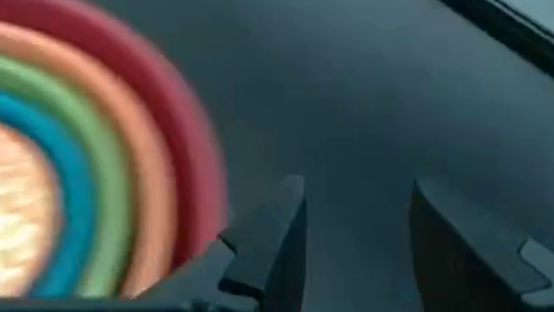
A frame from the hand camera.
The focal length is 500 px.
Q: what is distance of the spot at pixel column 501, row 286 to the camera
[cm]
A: 6.5
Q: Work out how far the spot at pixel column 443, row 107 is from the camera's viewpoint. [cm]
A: 40.8
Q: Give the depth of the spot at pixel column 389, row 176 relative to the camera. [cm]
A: 35.2
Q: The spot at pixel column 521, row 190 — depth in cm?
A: 36.8
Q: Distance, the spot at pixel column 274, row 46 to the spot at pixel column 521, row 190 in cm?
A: 22.5
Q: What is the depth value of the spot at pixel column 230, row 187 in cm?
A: 32.2
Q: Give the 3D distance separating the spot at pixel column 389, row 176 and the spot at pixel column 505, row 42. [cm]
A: 23.9
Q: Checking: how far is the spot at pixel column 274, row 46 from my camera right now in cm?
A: 41.2
